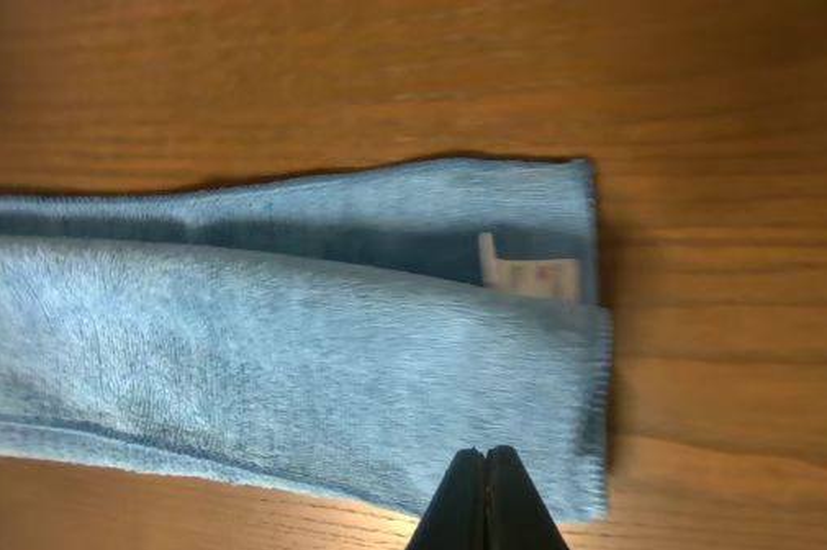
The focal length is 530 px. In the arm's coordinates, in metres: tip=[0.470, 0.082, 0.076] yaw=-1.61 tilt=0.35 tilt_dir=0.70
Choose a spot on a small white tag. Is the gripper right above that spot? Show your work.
Small white tag: at (546, 279)
Where the gripper would land: (528, 379)
Error right in the picture ≈ 0.002 m
Error up in the picture ≈ 0.026 m
Picture right, in the arm's axes = (cos(yaw), sin(yaw)) = (cos(-1.61), sin(-1.61)) = (-0.039, -0.999)
Picture up, in the arm's axes = (-sin(yaw), cos(yaw)) = (0.999, -0.039)
Move = error right × picture right + error up × picture up = 0.002 × (-0.039, -0.999) + 0.026 × (0.999, -0.039) = (0.026, -0.003) m
New position = tip + move = (0.470, 0.082) + (0.026, -0.003) = (0.496, 0.079) m
Length of the move = √(0.026² + (-0.003)²) = 0.026 m
Lined up (within 0.02 m)? 0.026 ≥ 0.02, so no
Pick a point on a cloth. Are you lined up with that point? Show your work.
Cloth: at (248, 334)
Where the gripper would land: (528, 379)
Error right in the picture ≈ -0.098 m
Error up in the picture ≈ 0.004 m
Picture right, in the arm's axes = (cos(yaw), sin(yaw)) = (cos(-1.61), sin(-1.61)) = (-0.039, -0.999)
Picture up, in the arm's axes = (-sin(yaw), cos(yaw)) = (0.999, -0.039)
Move = error right × picture right + error up × picture up = -0.098 × (-0.039, -0.999) + 0.004 × (0.999, -0.039) = (0.008, 0.098) m
New position = tip + move = (0.470, 0.082) + (0.008, 0.098) = (0.478, 0.180) m
Length of the move = √(0.008² + 0.098²) = 0.098 m
Lined up (within 0.02 m)? 0.098 ≥ 0.02, so no
